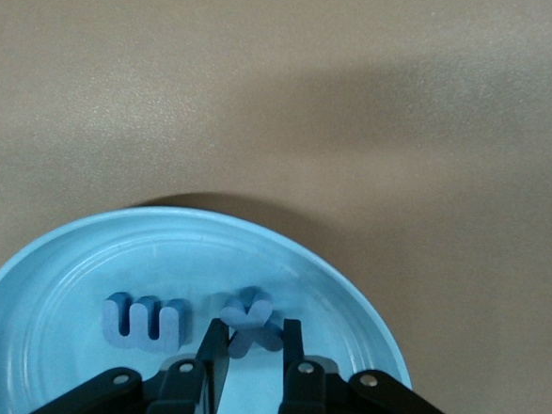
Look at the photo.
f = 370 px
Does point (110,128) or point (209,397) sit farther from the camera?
point (110,128)
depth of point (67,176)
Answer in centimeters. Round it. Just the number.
16
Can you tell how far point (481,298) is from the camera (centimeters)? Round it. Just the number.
16
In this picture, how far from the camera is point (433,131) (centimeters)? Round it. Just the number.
15
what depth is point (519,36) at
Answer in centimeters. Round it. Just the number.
14
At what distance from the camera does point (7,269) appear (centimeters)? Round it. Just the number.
14
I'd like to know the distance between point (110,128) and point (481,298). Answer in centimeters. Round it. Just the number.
18
